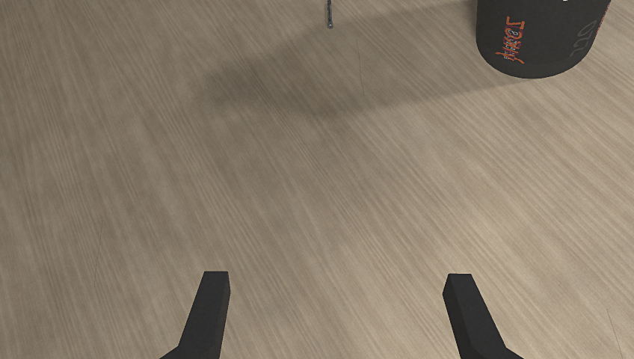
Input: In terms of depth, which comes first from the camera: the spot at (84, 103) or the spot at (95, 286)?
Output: the spot at (95, 286)
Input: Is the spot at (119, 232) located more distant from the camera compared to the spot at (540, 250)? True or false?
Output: true
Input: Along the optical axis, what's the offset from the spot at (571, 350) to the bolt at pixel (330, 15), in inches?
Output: ~4.4 inches
